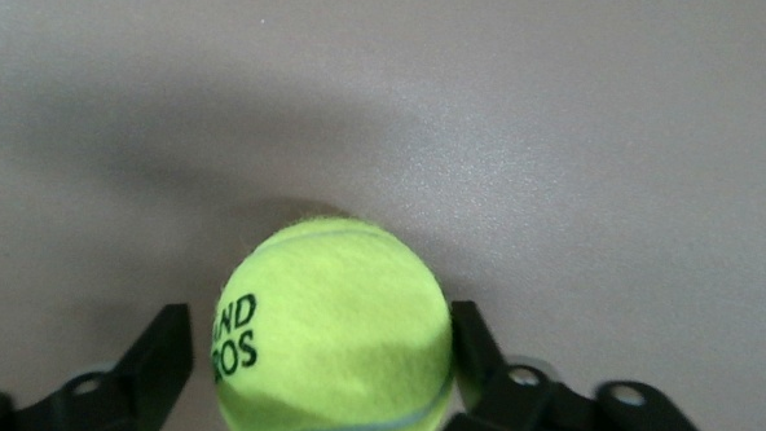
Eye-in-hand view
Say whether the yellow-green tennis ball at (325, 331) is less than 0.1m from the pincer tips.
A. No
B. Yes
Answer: B
